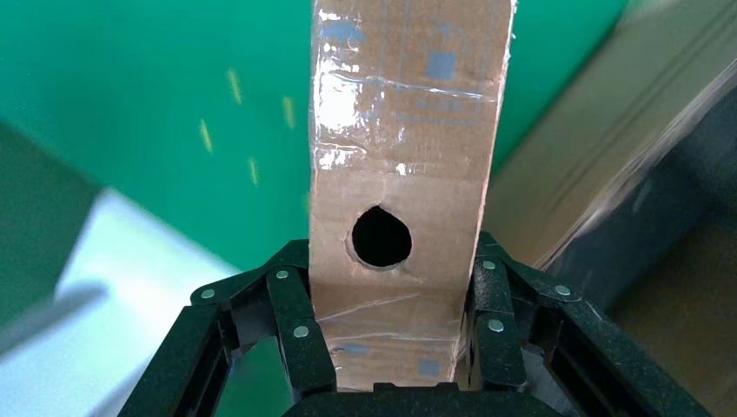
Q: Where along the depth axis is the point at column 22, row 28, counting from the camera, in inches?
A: Approximately 16.2 in.
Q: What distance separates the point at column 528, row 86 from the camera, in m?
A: Close to 0.349 m.
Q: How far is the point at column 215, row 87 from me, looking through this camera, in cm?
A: The depth is 39.3 cm.
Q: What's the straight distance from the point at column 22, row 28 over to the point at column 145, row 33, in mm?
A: It's about 149 mm.
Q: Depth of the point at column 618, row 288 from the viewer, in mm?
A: The depth is 383 mm.
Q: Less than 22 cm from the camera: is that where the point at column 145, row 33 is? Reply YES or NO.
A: NO.
